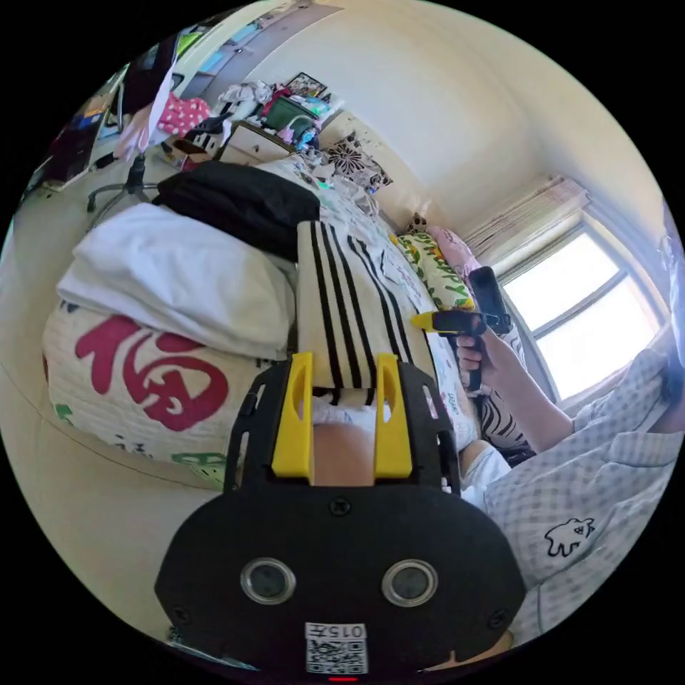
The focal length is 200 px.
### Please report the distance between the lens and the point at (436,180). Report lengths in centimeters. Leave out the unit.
158.1

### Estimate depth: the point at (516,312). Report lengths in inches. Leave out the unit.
58.1

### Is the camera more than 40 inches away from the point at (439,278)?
yes

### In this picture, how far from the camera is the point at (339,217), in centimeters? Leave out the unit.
88.1

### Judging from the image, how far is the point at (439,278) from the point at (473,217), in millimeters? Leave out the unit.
1404

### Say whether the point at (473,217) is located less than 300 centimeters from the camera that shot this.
yes

